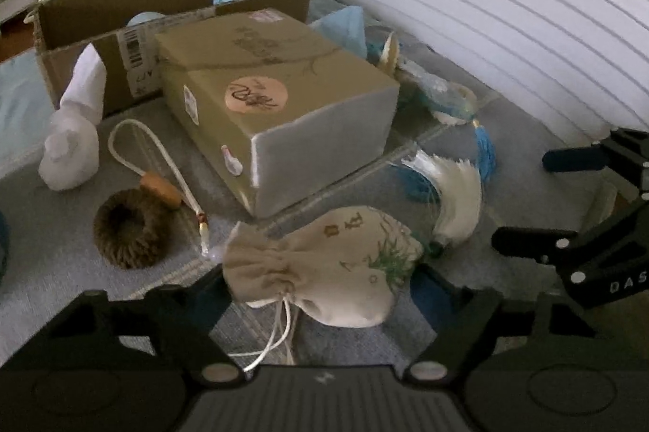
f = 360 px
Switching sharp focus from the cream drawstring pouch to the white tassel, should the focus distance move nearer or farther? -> farther
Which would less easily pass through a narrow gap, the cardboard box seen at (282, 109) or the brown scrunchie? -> the cardboard box
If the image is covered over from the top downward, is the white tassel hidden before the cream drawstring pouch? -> yes
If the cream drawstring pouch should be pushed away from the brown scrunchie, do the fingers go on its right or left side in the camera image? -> left
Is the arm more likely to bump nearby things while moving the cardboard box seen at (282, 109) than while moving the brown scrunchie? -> yes
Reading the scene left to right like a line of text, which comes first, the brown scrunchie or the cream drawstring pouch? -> the brown scrunchie
